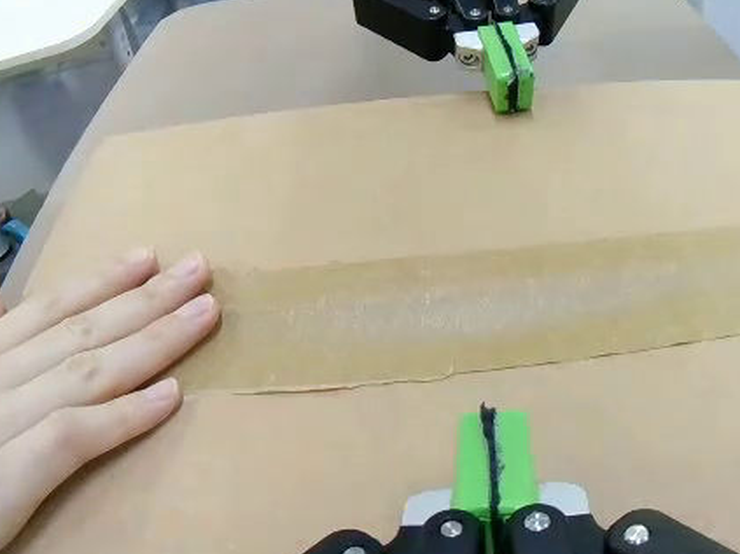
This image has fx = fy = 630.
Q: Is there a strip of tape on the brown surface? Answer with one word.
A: Yes
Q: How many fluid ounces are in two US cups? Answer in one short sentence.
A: Two US cups hold 16 US fluid ounces.
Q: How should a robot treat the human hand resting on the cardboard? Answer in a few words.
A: Keep clear and avoid pinching it.
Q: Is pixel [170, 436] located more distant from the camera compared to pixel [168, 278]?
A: No.
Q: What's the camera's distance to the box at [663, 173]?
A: 22.9 cm.
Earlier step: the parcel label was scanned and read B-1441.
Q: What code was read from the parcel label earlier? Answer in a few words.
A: B-1441
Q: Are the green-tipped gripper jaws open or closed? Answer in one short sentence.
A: The gripper is open, with its green tips held apart.
